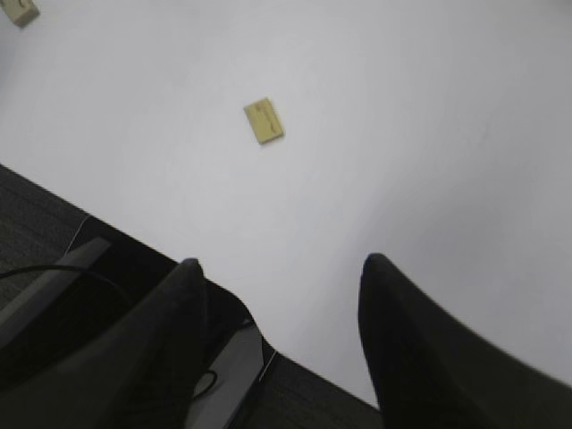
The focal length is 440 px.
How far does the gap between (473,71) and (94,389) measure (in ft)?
1.131

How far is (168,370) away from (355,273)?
27.4cm

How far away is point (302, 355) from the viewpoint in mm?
354

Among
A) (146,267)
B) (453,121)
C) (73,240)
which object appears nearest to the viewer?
(453,121)

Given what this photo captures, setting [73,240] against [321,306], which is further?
[73,240]

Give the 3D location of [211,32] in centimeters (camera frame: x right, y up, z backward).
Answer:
(-6.1, 13.2, -35.2)

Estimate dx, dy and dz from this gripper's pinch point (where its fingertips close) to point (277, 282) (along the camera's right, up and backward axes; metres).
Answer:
(-0.007, -0.043, -0.233)

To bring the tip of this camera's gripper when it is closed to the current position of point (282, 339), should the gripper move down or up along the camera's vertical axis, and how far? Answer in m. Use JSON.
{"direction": "down", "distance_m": 0.089}

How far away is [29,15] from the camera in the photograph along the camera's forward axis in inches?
14.16

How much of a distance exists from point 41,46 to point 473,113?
35.0 cm

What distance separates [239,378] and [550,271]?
611 millimetres

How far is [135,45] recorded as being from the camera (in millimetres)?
358

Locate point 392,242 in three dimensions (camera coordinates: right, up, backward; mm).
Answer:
(83, -35, -346)

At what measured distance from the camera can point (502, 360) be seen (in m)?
0.072

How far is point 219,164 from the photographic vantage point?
35.4 cm

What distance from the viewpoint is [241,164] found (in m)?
0.353

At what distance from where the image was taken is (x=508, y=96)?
0.336m

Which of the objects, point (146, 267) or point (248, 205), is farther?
point (146, 267)

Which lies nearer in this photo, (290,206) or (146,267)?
(290,206)

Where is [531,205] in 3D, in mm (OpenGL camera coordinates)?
(186, -6, -337)

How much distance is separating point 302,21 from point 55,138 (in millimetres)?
222

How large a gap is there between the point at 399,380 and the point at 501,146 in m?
0.296

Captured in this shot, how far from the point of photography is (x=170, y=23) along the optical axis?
35.4 cm

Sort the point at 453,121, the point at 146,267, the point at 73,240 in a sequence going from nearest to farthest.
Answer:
1. the point at 453,121
2. the point at 146,267
3. the point at 73,240

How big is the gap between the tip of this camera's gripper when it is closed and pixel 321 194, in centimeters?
23.1

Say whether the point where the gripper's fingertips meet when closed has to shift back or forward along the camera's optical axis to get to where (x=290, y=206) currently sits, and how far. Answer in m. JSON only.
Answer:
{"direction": "forward", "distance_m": 0.230}

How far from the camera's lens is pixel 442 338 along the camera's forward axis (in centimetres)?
7.9
